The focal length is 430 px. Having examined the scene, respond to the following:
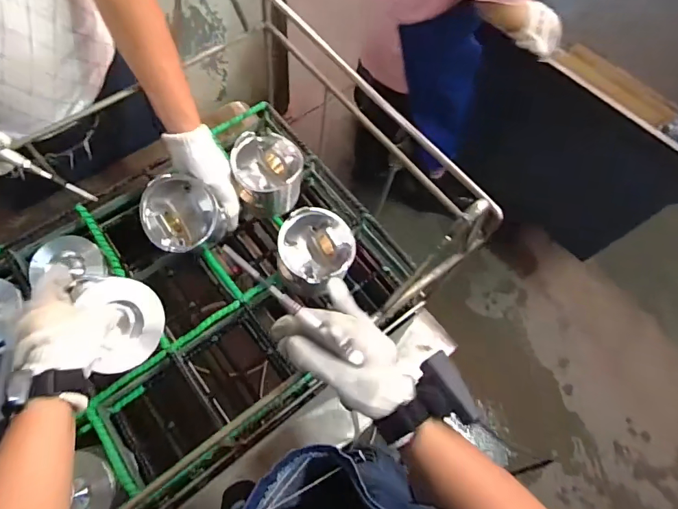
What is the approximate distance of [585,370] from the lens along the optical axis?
4.753 ft

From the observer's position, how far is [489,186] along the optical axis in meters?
1.439

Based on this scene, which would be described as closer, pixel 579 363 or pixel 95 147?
pixel 95 147

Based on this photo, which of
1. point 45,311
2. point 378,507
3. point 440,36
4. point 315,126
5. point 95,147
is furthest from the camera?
point 315,126

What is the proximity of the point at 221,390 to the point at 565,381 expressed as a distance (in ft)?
3.880

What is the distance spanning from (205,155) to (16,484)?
1.455ft

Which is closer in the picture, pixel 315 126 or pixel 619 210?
pixel 619 210

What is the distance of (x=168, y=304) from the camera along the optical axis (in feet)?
2.480

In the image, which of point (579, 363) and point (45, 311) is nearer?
point (45, 311)

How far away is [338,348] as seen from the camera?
1.326 ft

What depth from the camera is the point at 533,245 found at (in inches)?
59.15

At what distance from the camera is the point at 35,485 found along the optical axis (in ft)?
1.179

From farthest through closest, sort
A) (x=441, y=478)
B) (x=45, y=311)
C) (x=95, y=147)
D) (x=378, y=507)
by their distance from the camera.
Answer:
1. (x=95, y=147)
2. (x=45, y=311)
3. (x=441, y=478)
4. (x=378, y=507)

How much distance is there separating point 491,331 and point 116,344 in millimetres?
1348

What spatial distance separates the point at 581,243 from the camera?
140.2cm

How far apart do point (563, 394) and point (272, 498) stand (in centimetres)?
140.8

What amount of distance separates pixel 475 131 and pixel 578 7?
100.2 centimetres

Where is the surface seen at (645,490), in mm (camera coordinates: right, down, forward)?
(901, 698, 1325)

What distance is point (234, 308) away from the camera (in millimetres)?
670

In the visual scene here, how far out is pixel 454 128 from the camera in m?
1.293

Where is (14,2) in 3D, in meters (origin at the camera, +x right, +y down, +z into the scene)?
(-0.405, -0.314, 0.513)

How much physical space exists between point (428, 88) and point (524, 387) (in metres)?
1.034

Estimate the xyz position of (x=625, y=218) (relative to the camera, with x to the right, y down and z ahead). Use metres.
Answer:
(0.812, -0.103, 1.273)
